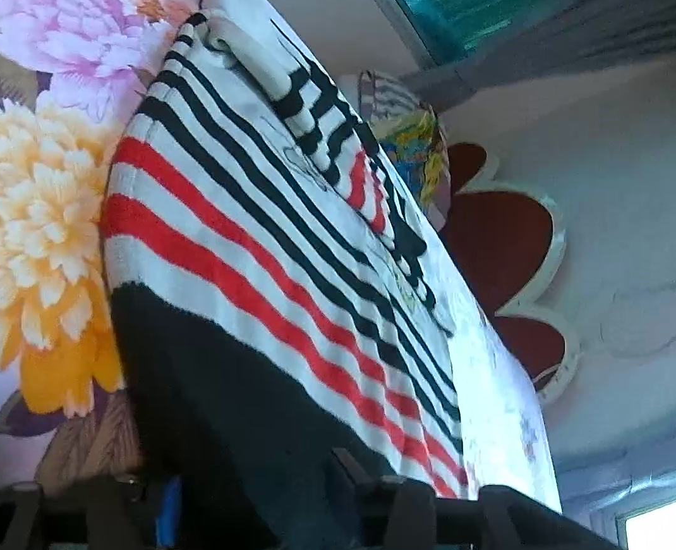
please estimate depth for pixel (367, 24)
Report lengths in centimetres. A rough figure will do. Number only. 178
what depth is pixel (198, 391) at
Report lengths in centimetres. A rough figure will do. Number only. 13
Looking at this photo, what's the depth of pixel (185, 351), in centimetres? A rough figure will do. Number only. 13
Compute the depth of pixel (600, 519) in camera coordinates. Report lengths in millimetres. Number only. 1045
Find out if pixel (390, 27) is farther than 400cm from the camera No.
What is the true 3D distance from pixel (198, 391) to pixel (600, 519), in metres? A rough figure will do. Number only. 1.37
